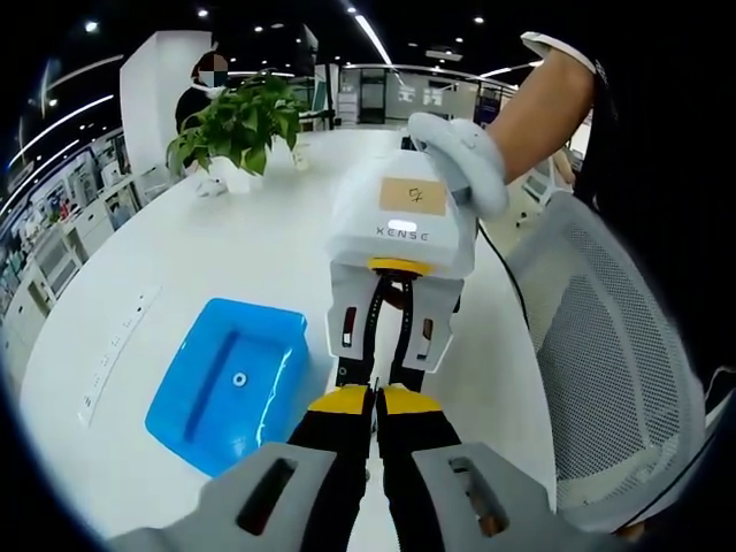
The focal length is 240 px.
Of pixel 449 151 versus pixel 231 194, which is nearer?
pixel 449 151

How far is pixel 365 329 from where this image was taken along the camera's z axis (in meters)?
0.154

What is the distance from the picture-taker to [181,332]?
0.245 m

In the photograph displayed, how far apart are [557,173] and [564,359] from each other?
195.0cm

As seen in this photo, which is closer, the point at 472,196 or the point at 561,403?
the point at 472,196

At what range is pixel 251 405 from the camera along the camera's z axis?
191 millimetres

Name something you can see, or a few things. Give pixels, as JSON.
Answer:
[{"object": "mesh office chair", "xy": [621, 381]}]

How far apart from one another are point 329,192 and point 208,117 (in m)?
0.427

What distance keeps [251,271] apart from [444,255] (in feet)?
1.091

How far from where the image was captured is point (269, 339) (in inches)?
9.66

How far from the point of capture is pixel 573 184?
143.7 cm

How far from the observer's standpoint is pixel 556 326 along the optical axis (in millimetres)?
264

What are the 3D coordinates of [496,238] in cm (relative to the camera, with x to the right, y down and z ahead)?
(106.7, -34.0, 191.5)

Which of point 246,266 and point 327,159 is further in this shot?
point 327,159

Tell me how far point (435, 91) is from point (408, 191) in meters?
6.567

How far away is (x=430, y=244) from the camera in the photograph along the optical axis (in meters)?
0.085

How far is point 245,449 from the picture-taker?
15.7 cm

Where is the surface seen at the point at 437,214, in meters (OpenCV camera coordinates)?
(0.023, -0.023, 0.085)
